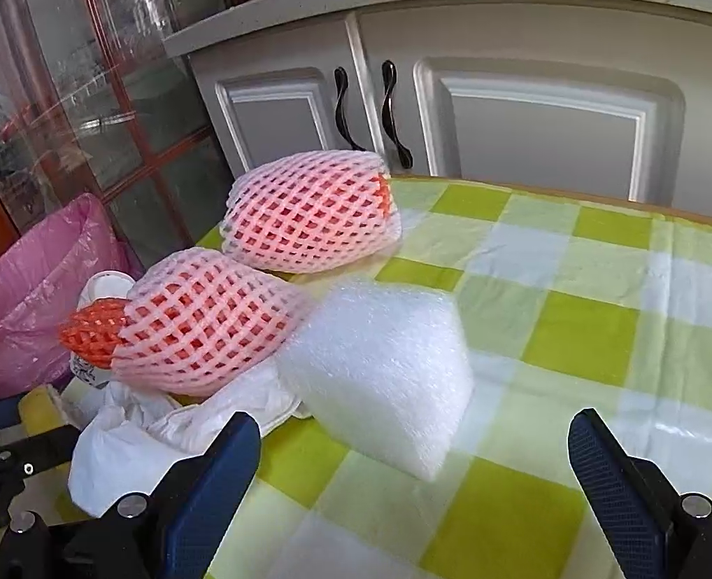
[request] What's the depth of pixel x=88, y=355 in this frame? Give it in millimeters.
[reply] 185 millimeters
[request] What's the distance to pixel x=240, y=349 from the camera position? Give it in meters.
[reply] 0.204 meters
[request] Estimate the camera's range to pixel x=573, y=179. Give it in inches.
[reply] 14.0 inches
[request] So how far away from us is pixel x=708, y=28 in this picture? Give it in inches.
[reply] 7.3 inches
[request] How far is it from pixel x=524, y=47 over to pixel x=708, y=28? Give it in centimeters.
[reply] 15.8 centimeters
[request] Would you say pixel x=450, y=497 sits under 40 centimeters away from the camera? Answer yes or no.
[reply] yes
